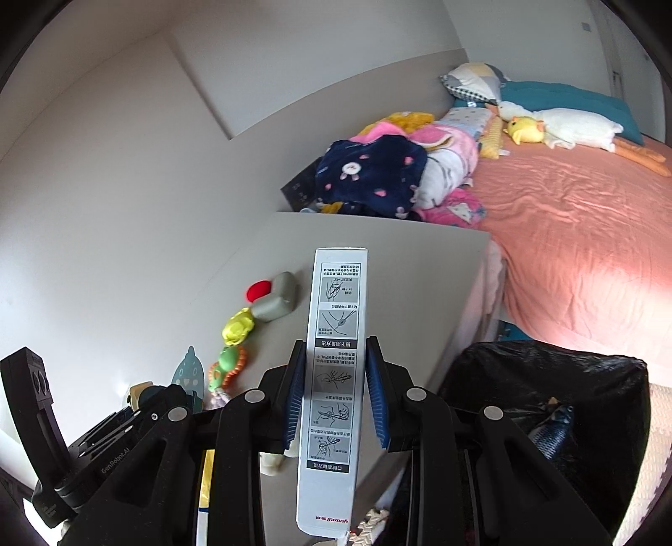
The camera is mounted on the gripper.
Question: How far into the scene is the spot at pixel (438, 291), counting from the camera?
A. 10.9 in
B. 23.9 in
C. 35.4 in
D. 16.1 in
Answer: A. 10.9 in

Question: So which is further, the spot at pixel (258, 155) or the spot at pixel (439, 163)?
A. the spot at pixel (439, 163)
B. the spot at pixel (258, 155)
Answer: A. the spot at pixel (439, 163)

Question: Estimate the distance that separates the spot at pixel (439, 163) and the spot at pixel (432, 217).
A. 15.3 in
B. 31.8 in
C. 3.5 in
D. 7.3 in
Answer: D. 7.3 in

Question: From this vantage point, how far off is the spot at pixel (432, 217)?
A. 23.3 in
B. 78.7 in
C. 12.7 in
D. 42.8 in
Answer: A. 23.3 in

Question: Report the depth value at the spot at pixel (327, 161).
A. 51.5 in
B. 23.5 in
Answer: B. 23.5 in

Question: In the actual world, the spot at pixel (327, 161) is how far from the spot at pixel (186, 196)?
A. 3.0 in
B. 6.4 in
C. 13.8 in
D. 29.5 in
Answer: C. 13.8 in

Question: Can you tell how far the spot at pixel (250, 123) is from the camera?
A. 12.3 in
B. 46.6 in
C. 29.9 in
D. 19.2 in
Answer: D. 19.2 in

